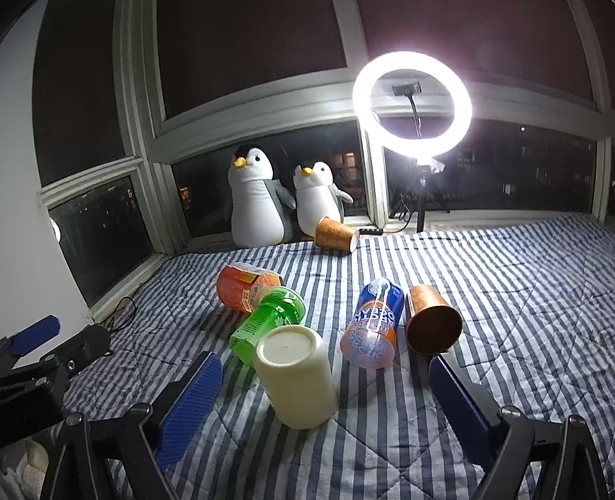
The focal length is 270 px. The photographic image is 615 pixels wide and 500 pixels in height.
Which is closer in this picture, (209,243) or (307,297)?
(307,297)

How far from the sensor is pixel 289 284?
1.747 feet

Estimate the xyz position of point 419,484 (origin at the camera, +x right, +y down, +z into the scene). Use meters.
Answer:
(0.098, 0.209, 0.156)

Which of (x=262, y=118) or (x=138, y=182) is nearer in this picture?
(x=262, y=118)

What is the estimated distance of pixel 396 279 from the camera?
48.0cm

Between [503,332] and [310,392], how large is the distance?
28.4cm

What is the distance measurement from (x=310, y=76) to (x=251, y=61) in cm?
19.5

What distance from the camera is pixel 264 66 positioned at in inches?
25.03

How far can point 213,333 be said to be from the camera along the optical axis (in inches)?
16.84

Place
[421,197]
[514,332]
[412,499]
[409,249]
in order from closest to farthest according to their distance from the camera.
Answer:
[412,499]
[514,332]
[409,249]
[421,197]

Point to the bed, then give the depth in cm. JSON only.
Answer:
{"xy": [540, 325], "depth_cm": 27.7}

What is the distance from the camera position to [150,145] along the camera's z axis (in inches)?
30.13

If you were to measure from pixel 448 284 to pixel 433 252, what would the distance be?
132 mm

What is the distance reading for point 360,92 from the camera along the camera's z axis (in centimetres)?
52.2

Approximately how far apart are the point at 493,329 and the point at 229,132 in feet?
2.585

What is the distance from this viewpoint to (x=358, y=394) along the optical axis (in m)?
0.272

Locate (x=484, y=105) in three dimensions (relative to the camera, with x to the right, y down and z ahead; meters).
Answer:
(0.476, -0.421, 0.547)

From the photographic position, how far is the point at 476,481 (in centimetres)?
13.6
